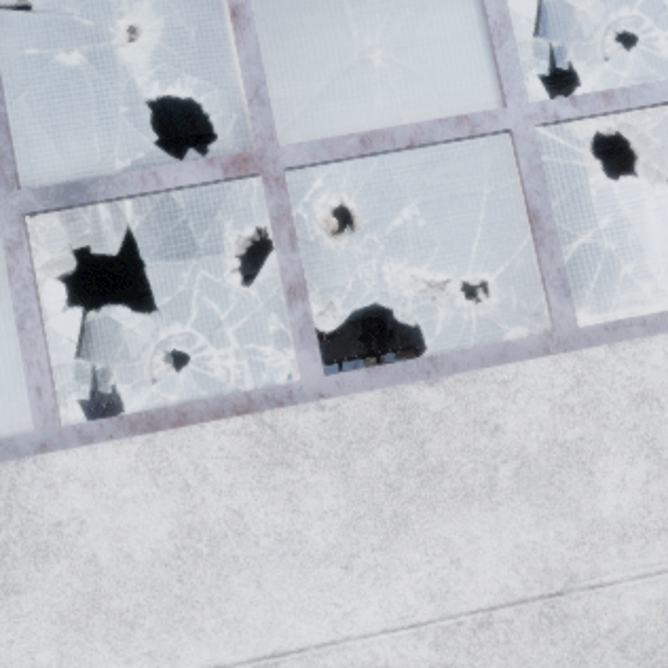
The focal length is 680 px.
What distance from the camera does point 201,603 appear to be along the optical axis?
102 inches

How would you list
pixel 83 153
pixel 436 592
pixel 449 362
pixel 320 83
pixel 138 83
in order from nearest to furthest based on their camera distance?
pixel 436 592 → pixel 449 362 → pixel 138 83 → pixel 320 83 → pixel 83 153

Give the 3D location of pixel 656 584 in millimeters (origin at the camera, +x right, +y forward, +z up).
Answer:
(1318, 2645, -1028)

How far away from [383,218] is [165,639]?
1111 cm

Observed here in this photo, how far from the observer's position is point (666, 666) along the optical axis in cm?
259

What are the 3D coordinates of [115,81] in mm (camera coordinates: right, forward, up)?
(-1978, 6457, 2254)

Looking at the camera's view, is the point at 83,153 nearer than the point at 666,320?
No

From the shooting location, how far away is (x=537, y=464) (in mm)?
2714

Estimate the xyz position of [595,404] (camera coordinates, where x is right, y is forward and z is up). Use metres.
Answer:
(1.08, 2.76, -0.30)

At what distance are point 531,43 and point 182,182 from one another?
5691 mm

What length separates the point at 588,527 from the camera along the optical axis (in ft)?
8.78

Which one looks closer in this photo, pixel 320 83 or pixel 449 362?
pixel 449 362

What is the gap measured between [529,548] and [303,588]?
36.6 inches

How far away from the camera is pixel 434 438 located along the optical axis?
8.93 ft

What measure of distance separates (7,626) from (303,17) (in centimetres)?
520

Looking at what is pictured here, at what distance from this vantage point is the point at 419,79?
772 cm

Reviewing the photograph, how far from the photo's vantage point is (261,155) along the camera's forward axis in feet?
9.73

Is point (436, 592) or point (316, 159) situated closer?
point (436, 592)

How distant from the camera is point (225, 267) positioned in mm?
13776

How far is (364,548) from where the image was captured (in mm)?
2639

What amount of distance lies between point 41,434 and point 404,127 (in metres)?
1.99

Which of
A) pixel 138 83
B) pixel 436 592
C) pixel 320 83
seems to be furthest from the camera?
pixel 320 83

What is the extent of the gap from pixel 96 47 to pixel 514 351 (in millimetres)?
4677
